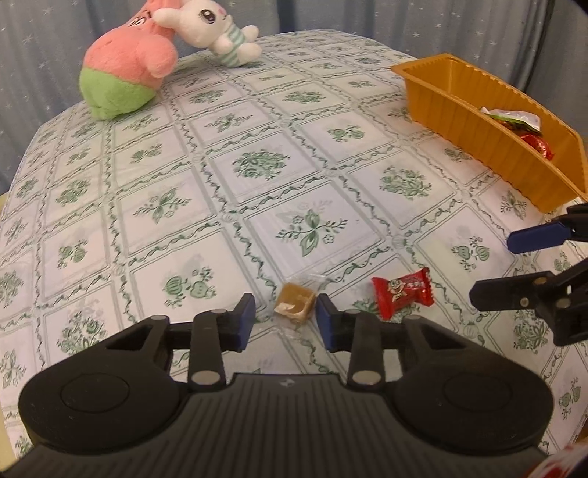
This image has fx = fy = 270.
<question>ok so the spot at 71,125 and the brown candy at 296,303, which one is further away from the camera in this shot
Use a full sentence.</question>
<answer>Given the spot at 71,125 and the brown candy at 296,303, the farther one from the lens is the spot at 71,125.</answer>
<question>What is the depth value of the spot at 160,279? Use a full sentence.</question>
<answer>Measured from the camera, the spot at 160,279 is 7.2 inches away.</answer>
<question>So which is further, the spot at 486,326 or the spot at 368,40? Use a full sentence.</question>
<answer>In terms of distance to the camera, between the spot at 486,326 and the spot at 368,40 the larger belongs to the spot at 368,40.</answer>
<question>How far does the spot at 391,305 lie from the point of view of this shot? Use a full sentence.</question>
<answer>The camera sees the spot at 391,305 at a depth of 6.2 inches.</answer>
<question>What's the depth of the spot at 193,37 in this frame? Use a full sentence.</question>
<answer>Along the camera's viewing axis, the spot at 193,37 is 12.6 inches out.</answer>
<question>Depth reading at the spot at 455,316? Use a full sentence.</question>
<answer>The photo places the spot at 455,316 at a depth of 6.3 inches.</answer>
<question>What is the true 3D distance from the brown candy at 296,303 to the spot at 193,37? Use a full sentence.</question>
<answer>The direct distance between the brown candy at 296,303 and the spot at 193,37 works out to 15.8 inches.</answer>
